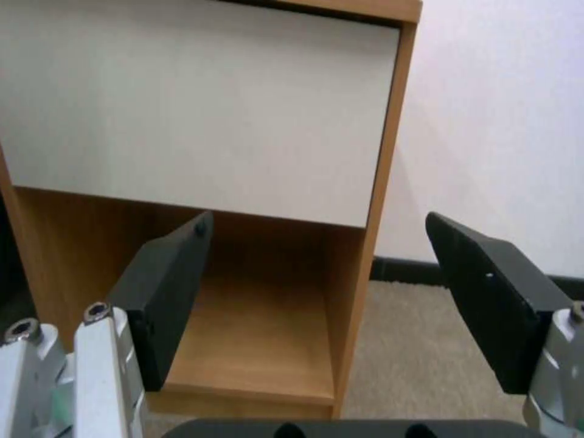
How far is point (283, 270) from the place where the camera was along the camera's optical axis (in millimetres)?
595

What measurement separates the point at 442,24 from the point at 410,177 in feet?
0.740

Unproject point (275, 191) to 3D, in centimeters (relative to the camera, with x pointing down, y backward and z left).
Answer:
(-2.0, -29.7, 1.8)

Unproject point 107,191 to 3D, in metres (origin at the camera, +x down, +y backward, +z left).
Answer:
(-0.020, -0.295, 0.186)

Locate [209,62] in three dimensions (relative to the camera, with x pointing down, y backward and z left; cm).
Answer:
(-9.8, -25.0, 7.0)

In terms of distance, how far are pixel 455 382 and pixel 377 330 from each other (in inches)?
6.08

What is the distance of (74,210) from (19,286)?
28.9 centimetres

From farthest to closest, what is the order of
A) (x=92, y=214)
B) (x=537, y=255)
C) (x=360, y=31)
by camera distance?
(x=537, y=255) > (x=92, y=214) > (x=360, y=31)

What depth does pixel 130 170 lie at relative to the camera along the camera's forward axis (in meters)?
0.286

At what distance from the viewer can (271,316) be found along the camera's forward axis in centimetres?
50.5

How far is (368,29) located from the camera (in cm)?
24.1

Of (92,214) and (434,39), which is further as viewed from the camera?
(434,39)

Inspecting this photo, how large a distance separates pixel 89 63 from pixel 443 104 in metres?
0.584

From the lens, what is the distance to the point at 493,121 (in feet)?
1.960

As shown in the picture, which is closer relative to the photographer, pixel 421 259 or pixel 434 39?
pixel 434 39

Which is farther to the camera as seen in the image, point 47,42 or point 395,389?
point 395,389

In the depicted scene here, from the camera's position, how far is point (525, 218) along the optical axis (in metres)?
0.677

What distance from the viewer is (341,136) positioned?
277mm

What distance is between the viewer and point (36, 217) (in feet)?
1.064

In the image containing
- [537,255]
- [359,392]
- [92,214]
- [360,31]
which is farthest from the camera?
[537,255]

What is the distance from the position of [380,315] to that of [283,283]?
0.239m

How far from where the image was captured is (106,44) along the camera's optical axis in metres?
0.244

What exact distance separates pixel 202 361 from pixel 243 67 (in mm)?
322
